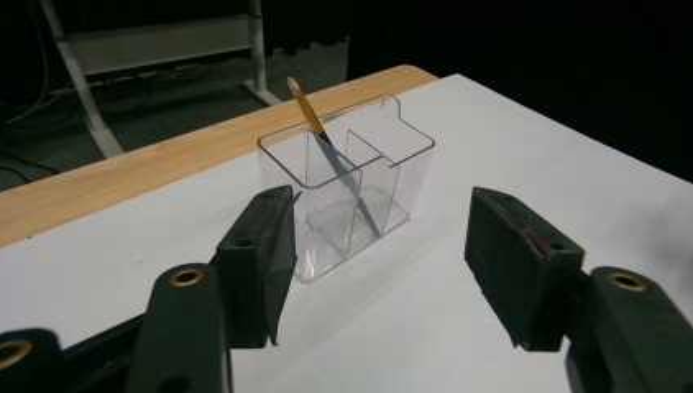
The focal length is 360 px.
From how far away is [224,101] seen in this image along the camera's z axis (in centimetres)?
176.1

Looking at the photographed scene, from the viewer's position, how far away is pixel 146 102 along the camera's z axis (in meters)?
1.680

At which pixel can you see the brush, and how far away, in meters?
(330, 155), 0.254 meters

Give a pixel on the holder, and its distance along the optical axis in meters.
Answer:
(352,193), 0.238 meters

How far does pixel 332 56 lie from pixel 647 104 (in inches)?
75.57

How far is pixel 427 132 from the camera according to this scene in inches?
17.93

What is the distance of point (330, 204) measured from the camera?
22.9 cm

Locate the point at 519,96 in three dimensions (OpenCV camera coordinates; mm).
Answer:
(412, -238, 844)

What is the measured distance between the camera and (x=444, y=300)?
280 millimetres

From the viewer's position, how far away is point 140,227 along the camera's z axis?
0.985 feet

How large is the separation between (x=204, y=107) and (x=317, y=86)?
2.042 feet

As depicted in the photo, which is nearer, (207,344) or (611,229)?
(207,344)

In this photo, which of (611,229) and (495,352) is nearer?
(495,352)

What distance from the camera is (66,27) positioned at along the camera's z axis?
1.280m

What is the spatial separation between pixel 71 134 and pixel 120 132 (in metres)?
0.190

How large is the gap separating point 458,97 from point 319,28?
201.9 cm

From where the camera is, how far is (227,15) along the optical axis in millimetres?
1586

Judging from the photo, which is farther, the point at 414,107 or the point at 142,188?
the point at 414,107

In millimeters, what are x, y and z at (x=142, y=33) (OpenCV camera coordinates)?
(-799, -635, 1384)
